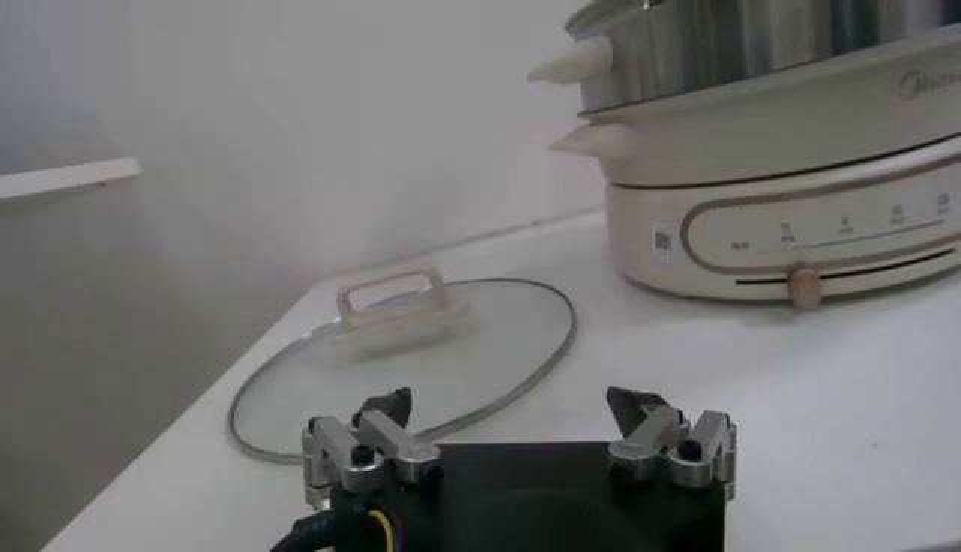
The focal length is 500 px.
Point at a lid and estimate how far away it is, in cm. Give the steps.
Position in the image: (466, 339)
Opposite edges: (242, 387), (573, 328)
Size in pixels = √((573 − 242)² + (387 − 328)²) = 336 px
Real size ≈ 29.0 cm
Depth = focal length × real size / size in pixels = 500 × 29.0 / 336 = 43.2 cm
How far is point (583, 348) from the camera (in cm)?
34.8
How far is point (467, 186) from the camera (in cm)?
73.0
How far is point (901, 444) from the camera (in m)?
0.204
